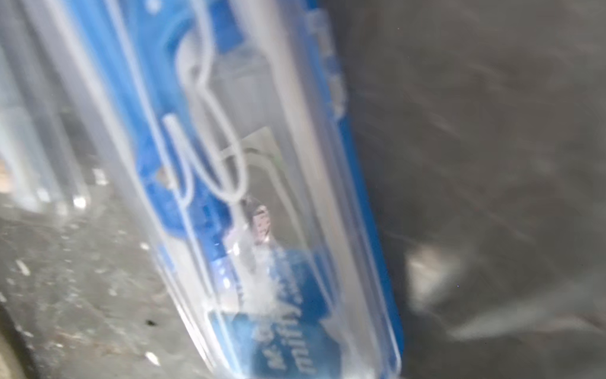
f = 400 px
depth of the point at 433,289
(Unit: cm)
8.3 cm.
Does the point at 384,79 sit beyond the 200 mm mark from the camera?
No.
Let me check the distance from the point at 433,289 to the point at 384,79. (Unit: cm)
4.3 cm.
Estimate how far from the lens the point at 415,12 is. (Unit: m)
0.060 m.
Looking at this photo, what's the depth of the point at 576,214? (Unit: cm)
6.3 cm.
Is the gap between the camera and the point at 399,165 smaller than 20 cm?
Yes.
